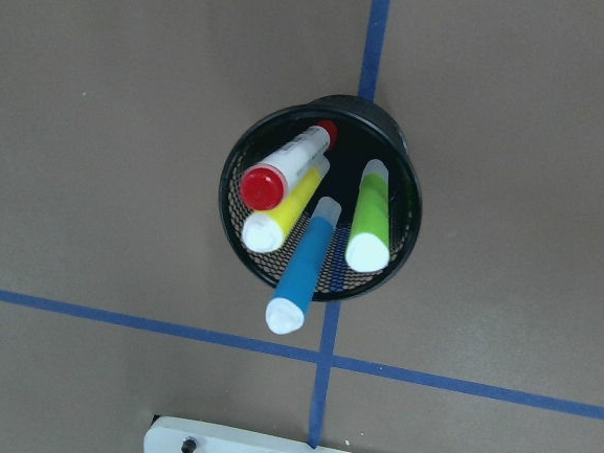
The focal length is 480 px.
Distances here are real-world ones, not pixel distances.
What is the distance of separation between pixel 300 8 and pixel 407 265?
0.170 meters

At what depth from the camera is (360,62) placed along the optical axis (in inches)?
11.02

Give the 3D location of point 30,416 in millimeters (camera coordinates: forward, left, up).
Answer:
(428, 239, -168)

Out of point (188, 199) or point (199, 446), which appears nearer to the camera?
point (188, 199)

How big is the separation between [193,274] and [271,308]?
17.3 cm

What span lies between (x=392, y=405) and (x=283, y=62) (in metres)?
0.253

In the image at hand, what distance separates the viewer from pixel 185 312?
36.2cm

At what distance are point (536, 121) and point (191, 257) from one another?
0.239 metres

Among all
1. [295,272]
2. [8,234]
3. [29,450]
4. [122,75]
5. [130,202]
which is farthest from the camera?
[29,450]

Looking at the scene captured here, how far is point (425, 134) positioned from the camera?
0.287 metres

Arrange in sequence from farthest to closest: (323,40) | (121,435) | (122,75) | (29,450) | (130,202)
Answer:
(29,450), (121,435), (130,202), (122,75), (323,40)

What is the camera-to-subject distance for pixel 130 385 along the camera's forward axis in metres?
0.395

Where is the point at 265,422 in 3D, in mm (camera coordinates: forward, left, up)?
(382, 29, -156)

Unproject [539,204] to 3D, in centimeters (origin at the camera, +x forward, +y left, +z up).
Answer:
(28.8, -14.3, 1.3)

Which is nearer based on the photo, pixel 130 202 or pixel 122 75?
pixel 122 75

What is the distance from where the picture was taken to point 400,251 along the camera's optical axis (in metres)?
0.214

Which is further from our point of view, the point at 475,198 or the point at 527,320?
the point at 527,320

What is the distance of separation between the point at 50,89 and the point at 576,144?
328mm

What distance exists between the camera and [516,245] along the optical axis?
0.981 feet

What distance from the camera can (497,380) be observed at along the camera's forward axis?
333 mm

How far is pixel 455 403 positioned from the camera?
0.345 m

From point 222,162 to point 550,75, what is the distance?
0.656 feet

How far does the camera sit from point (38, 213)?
1.167 ft
